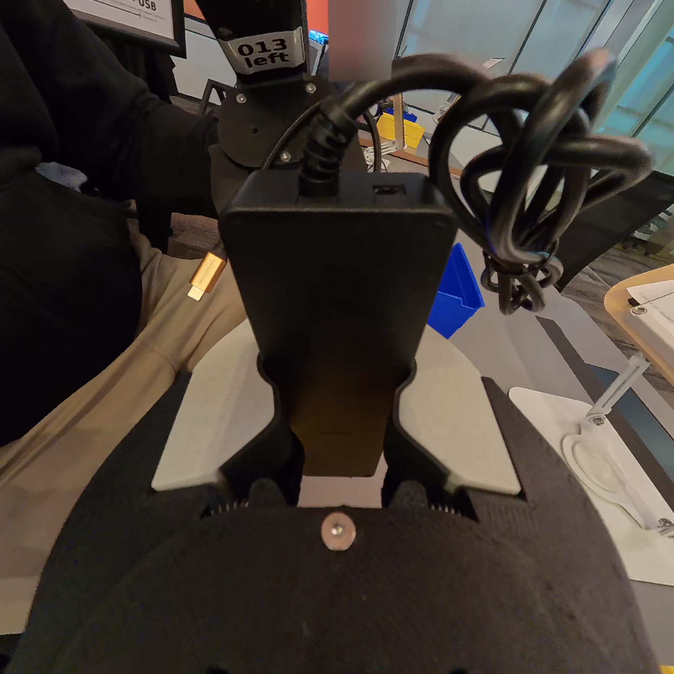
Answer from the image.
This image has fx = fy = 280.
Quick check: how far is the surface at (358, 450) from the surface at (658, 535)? 436mm
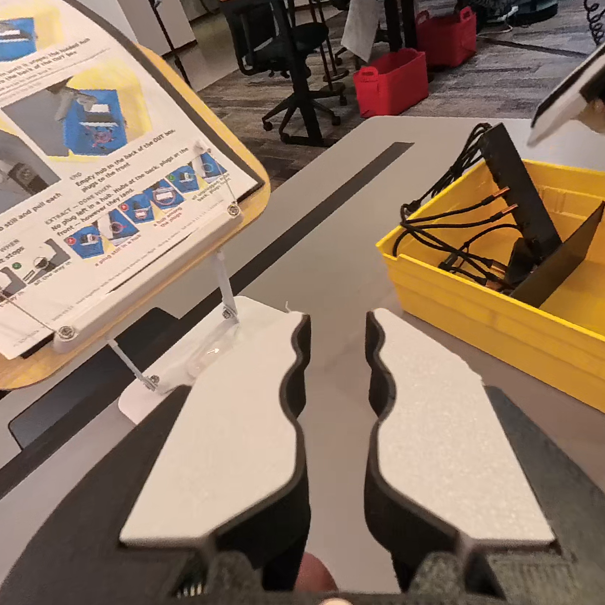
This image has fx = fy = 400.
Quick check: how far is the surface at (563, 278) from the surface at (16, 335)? 542mm
